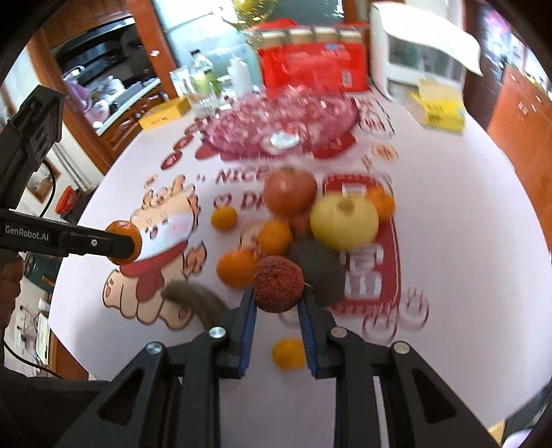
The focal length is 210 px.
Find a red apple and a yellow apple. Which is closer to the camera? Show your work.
Red apple: at (290, 191), depth ~ 23.6 cm
Yellow apple: at (345, 221), depth ~ 19.5 cm
Comparison: 19.5 < 23.6
Closer to the camera: yellow apple
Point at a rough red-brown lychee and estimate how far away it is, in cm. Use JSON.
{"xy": [278, 283], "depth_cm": 10.6}
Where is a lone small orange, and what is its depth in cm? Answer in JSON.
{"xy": [288, 353], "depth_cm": 17.1}
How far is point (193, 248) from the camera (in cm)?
27.9
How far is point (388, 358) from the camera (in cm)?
6.3
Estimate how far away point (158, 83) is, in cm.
128.5
